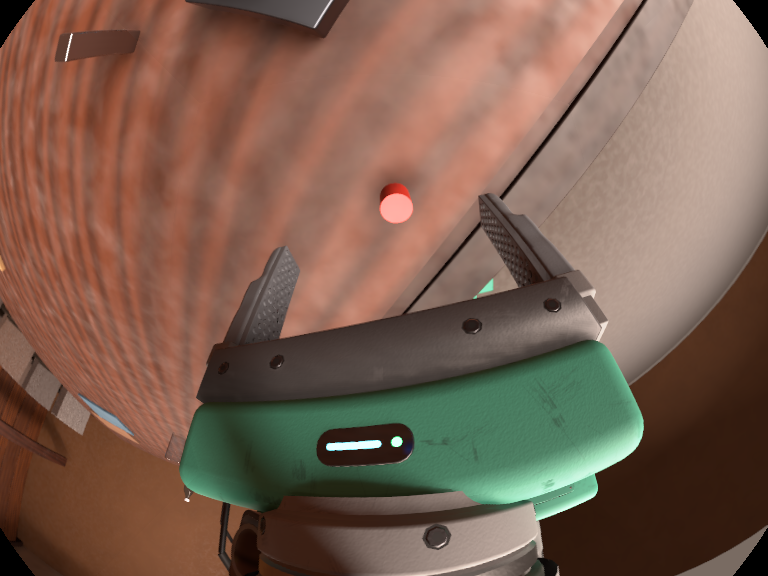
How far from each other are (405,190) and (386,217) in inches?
0.95

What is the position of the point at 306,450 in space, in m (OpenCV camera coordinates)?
(-0.015, 0.032, 0.046)

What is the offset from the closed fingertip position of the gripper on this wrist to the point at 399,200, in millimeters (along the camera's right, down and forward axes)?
(11, -28, 25)

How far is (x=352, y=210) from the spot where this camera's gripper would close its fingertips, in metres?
0.06

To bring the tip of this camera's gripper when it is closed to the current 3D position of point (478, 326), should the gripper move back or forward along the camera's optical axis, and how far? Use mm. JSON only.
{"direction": "back", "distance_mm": 91}

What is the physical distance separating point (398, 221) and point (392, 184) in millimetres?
28

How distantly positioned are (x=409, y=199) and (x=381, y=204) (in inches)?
0.75

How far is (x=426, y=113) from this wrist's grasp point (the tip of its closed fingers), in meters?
0.09

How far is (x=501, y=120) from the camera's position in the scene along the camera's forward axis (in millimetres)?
155

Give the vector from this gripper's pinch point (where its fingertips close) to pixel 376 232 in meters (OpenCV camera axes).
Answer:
(-0.005, -0.014, 0.065)

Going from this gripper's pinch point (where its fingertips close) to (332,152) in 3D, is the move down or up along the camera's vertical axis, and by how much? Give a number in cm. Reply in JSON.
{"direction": "up", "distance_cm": 6.3}

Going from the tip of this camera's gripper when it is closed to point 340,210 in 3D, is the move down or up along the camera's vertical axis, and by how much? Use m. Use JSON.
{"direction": "up", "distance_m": 0.029}

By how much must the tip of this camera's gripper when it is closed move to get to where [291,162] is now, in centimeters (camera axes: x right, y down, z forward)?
(-6.5, -5.9, 2.4)

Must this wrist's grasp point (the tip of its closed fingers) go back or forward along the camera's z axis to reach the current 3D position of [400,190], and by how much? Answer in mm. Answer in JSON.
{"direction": "forward", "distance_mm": 27}

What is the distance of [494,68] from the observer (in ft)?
0.42

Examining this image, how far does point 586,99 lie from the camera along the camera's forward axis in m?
0.13

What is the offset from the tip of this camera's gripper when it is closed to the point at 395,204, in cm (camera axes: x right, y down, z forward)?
(0.8, -2.5, 2.7)

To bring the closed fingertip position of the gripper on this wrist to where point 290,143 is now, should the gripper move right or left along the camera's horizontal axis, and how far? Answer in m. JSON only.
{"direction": "left", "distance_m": 0.064}

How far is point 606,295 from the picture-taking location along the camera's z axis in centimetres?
135.8

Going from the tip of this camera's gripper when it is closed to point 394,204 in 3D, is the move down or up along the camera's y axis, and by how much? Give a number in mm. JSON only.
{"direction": "up", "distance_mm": 25}
